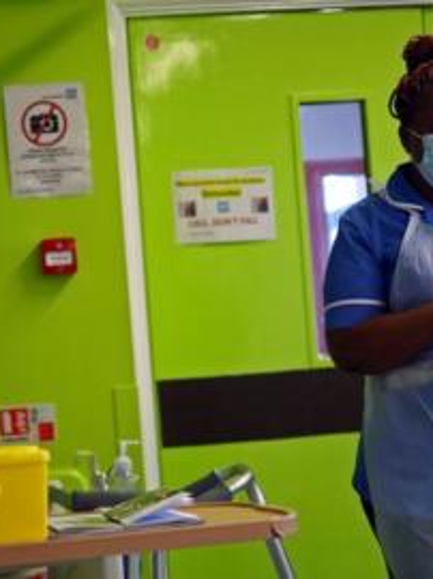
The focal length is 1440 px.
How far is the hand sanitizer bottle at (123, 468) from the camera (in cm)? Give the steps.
Endpoints: (122, 439), (124, 491)
Real size ≈ 12.4 cm
Apparent size = √((124 − 122)² + (491 − 439)²) = 52 px
Depth = focal length × real size ÷ apparent size = 1440 × 12.4 ÷ 52 = 343.4 cm
